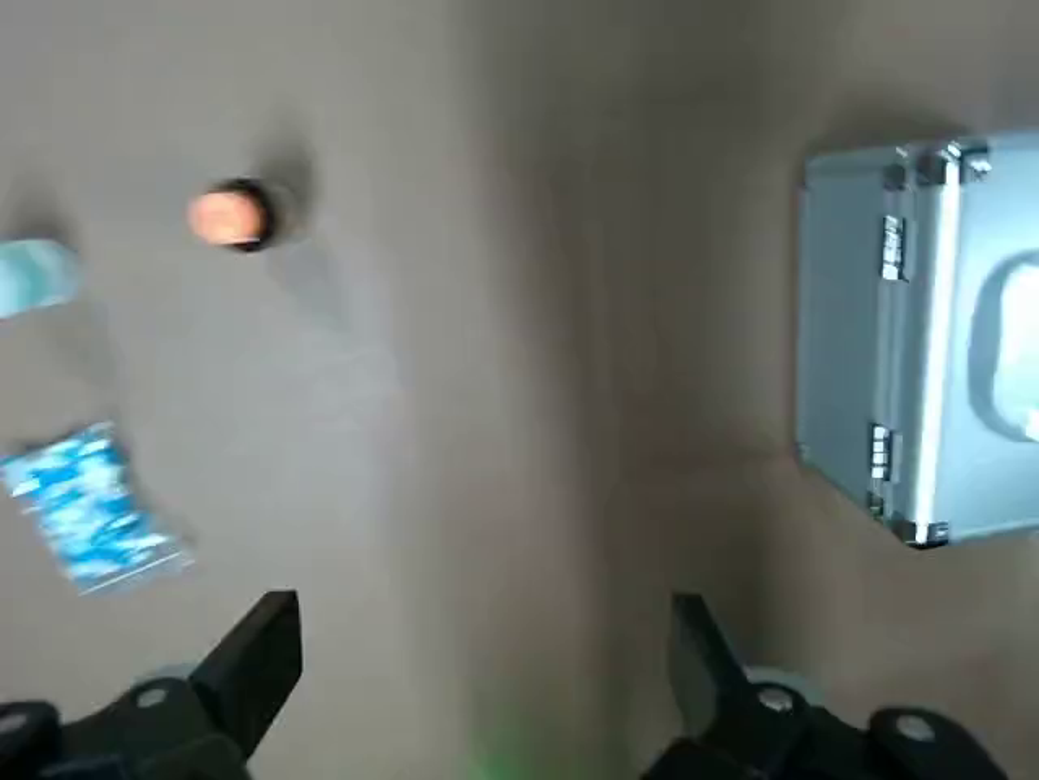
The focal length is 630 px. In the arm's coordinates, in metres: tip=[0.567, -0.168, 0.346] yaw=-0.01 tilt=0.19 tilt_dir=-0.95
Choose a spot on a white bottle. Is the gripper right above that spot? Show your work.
White bottle: at (38, 267)
Going straight down, the gripper lands at: (467, 339)
Offset right in the image ≈ -0.285 m
Offset up in the image ≈ 0.062 m
Image right, in the arm's axes = (cos(yaw), sin(yaw)) = (cos(-0.01), sin(-0.01)) = (1.000, -0.010)
Image up, in the arm's axes = (-sin(yaw), cos(yaw)) = (0.010, 1.000)
Move = offset right × image right + offset up × image up = -0.285 × (1.000, -0.010) + 0.062 × (0.010, 1.000) = (-0.284, 0.065) m
New position = tip + move = (0.567, -0.168) + (-0.284, 0.065) = (0.283, -0.103) m
Distance to move = √((-0.284)² + 0.065²) = 0.291 m
Lined up (within 0.02 m)? 0.291 ≥ 0.02, so no
